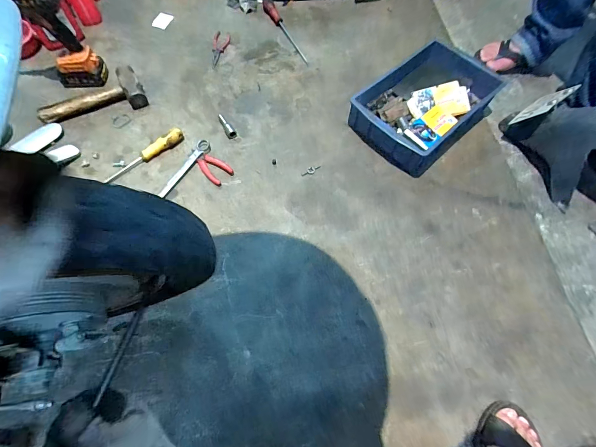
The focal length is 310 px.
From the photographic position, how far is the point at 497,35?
1.113 m

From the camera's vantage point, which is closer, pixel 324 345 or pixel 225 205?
pixel 324 345

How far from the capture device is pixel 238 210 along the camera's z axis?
2.382 ft

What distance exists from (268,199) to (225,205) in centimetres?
10.0

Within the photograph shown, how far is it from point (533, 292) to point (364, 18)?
104.7 cm

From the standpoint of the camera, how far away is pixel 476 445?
533 millimetres

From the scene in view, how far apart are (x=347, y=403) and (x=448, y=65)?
35.76 inches

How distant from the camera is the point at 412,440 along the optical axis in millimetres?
547

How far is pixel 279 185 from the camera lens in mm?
759

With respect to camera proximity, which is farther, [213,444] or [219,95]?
[219,95]

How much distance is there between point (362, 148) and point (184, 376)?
66.1 cm

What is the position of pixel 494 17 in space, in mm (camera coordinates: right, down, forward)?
(729, -765, 1155)

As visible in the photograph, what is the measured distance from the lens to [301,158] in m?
0.798

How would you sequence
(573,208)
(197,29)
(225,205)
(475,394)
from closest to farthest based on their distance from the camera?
(475,394) < (225,205) < (573,208) < (197,29)

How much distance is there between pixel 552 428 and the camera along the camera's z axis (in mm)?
565

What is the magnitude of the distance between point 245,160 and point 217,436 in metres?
0.586

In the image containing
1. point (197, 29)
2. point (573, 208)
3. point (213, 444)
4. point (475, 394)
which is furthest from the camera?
point (197, 29)

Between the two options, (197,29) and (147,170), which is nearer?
(147,170)

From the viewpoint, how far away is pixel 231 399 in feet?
1.849

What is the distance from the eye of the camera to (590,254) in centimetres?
77.0

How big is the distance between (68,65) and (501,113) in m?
1.220

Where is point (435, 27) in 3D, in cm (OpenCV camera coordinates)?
(47.7, -67.9, 107.9)

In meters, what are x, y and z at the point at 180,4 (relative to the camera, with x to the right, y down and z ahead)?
(-0.407, -0.760, 1.080)
